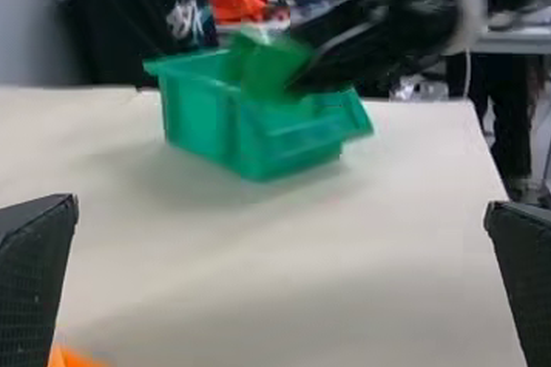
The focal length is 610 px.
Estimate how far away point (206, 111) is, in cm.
51.6
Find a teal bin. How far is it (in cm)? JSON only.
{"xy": [266, 141], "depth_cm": 47.4}
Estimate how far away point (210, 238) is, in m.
0.395
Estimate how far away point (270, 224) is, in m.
0.416
